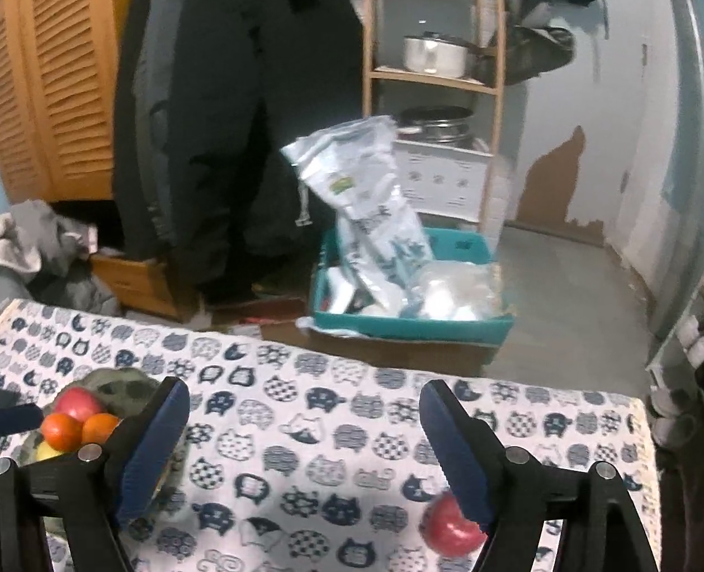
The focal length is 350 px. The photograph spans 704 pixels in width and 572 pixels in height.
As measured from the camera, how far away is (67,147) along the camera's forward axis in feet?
2.047

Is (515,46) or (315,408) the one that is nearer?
(315,408)

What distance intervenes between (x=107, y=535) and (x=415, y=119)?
35.12 inches

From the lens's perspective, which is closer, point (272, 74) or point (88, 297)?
point (272, 74)

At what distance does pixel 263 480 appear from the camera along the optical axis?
1.021ft

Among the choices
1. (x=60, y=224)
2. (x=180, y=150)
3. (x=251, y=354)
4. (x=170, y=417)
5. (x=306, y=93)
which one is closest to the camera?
(x=170, y=417)

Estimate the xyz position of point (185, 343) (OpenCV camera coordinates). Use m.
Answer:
(-0.233, 0.082, 0.443)

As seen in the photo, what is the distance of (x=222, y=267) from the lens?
0.663 meters

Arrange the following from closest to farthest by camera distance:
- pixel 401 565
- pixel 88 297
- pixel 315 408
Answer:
1. pixel 401 565
2. pixel 315 408
3. pixel 88 297

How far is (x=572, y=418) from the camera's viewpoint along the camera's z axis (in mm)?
365

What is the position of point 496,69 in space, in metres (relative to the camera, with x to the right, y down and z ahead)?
(0.329, -0.461, 0.593)

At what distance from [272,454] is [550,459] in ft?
1.124

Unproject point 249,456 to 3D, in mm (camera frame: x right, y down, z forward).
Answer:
(-105, 183, 325)

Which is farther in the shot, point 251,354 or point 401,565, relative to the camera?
point 251,354

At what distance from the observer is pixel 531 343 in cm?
99.4

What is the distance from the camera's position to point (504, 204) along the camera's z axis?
3.477ft

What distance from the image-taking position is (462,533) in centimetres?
24.6

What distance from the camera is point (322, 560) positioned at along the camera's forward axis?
0.845 feet

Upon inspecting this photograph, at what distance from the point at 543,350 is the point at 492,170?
2.013 ft

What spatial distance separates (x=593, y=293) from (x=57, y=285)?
6.313 feet

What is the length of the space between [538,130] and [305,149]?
129.5cm

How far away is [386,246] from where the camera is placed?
0.594 metres

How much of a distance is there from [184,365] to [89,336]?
0.651ft
